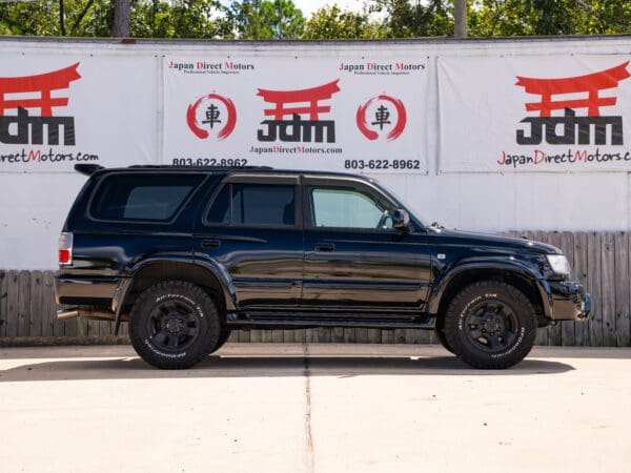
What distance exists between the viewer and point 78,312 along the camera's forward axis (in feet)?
36.4

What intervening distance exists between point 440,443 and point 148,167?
5.31 meters

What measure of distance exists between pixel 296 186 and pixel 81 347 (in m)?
4.20

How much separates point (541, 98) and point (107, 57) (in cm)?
558

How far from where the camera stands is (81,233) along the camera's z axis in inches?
434

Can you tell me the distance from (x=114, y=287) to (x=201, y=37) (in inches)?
1062

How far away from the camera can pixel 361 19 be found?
46.6m

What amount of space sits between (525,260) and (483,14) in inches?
1221

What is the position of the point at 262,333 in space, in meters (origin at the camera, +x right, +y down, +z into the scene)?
(-0.66, 1.20, 14.16)

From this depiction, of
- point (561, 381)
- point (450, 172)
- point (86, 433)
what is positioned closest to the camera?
point (86, 433)

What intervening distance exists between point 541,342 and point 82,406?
7.22m

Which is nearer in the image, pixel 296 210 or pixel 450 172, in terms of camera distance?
pixel 296 210

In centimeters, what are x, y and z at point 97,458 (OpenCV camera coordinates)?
(-126, 128, 662)

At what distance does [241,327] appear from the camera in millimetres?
11188

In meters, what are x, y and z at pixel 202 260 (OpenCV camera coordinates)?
(-1.08, 0.23, 10.95)

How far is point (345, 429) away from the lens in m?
7.48

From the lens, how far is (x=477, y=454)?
264 inches

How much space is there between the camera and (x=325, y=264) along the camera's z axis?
11.0 m

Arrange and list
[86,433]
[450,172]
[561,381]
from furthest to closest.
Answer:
[450,172]
[561,381]
[86,433]

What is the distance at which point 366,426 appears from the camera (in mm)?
7602

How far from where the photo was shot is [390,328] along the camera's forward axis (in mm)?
11188

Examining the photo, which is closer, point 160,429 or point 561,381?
point 160,429
